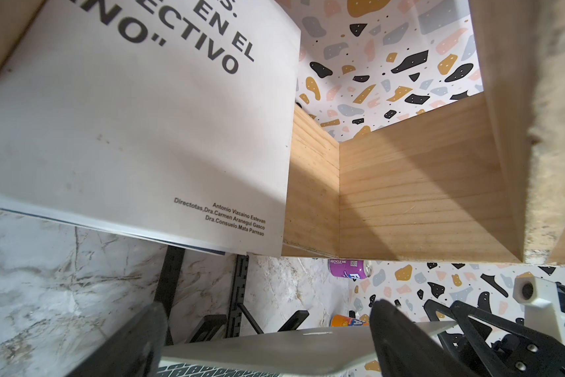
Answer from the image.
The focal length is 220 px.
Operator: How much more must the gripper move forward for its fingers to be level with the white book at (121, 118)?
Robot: 4.6cm
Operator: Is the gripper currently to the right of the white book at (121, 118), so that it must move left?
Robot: yes
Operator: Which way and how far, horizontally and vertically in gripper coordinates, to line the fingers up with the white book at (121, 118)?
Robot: left: 7.1cm; up: 6.7cm
